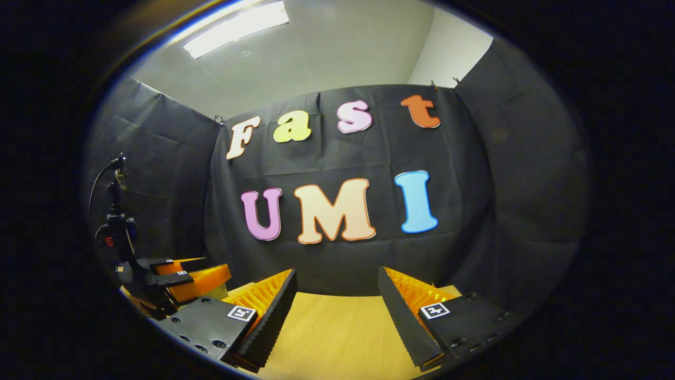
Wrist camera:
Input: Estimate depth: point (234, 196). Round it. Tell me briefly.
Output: Its depth is about 89 cm.
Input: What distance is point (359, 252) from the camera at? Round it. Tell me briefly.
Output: Depth: 68 cm.
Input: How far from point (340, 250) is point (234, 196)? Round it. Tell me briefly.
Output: Approximately 69 cm.
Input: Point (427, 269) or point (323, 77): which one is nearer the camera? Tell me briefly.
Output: point (427, 269)
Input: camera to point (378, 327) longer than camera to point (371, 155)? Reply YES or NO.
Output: NO.
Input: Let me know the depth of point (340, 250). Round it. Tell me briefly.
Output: I'd estimate 70 cm.
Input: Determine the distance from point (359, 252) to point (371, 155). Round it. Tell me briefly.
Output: Around 48 cm.
